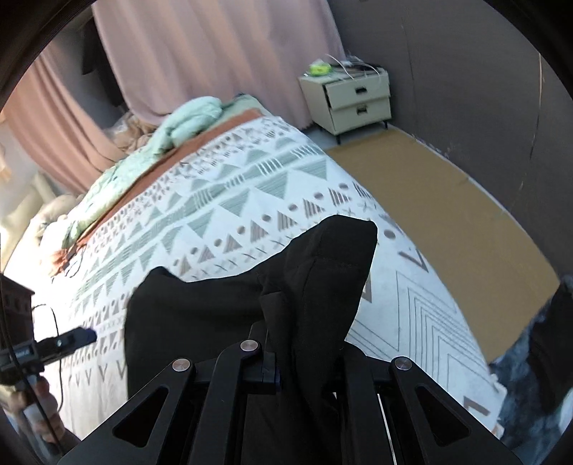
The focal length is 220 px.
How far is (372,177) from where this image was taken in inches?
37.80

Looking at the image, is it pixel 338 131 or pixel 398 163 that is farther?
pixel 338 131

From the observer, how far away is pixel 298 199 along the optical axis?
35.8 cm

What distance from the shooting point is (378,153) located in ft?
3.460

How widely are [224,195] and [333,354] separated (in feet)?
1.396

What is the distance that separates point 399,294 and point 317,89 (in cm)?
121.6

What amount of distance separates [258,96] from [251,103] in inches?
12.35

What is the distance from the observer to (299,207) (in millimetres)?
345

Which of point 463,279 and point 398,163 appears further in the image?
point 398,163

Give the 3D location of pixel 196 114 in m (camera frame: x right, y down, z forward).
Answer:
(-0.460, -0.651, 0.886)

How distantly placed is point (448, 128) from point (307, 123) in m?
0.942

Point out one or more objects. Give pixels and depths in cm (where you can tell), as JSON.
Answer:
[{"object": "crumpled pale green duvet", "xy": [186, 121], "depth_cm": 85.8}, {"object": "black garment", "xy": [322, 271]}, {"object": "cream two-drawer nightstand", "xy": [354, 100], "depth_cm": 100.1}, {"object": "brown floor mat", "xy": [447, 214], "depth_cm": 71.7}]

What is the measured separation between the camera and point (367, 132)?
3.968ft

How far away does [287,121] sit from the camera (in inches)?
52.77

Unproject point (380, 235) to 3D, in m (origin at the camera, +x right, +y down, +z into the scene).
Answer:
(0.115, -0.014, 0.268)

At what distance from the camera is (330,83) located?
3.056ft

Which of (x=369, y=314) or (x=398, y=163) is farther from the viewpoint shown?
(x=398, y=163)

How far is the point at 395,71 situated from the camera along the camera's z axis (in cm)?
84.4
